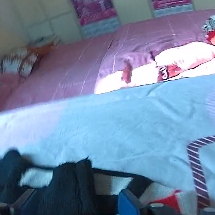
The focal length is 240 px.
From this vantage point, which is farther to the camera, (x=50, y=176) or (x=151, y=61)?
(x=151, y=61)

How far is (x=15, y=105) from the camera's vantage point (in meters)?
1.231

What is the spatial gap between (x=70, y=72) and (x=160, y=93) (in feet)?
3.716

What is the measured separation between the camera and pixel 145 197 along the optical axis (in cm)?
17.5

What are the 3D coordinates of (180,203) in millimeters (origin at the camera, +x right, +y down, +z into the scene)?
(50, 62, 149)

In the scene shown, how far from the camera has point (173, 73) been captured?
0.897 meters

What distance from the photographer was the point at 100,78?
42.69 inches

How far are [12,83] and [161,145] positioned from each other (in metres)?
1.442

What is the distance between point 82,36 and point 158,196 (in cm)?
249.5

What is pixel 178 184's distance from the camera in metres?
0.178

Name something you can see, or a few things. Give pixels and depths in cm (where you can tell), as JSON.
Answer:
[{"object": "black sleeve", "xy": [68, 210], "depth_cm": 16.9}, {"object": "sweater", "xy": [159, 193]}]

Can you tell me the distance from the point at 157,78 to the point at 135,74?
0.105 metres

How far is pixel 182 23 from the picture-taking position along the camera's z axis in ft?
4.815

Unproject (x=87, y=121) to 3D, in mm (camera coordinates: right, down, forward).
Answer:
(-24, 17, 296)

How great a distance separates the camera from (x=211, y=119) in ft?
0.768

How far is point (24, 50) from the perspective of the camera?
5.801 ft

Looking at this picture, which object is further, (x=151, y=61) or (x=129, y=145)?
(x=151, y=61)

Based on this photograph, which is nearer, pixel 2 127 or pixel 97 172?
pixel 97 172
